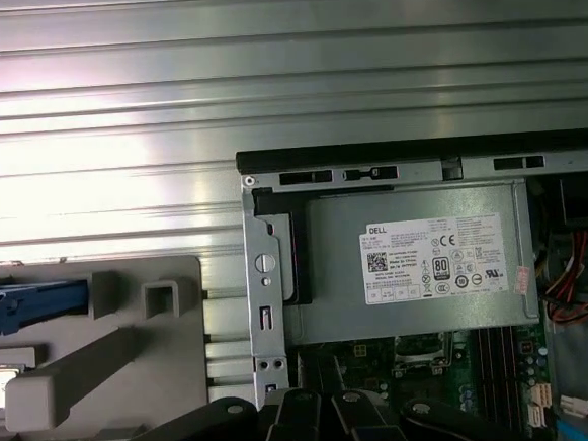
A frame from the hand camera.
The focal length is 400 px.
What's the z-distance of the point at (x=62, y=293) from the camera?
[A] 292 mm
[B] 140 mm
[A] 292 mm
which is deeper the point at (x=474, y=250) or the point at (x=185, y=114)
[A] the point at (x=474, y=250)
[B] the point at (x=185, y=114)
[B] the point at (x=185, y=114)
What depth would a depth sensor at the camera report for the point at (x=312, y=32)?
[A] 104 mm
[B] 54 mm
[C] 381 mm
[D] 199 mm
[C] 381 mm
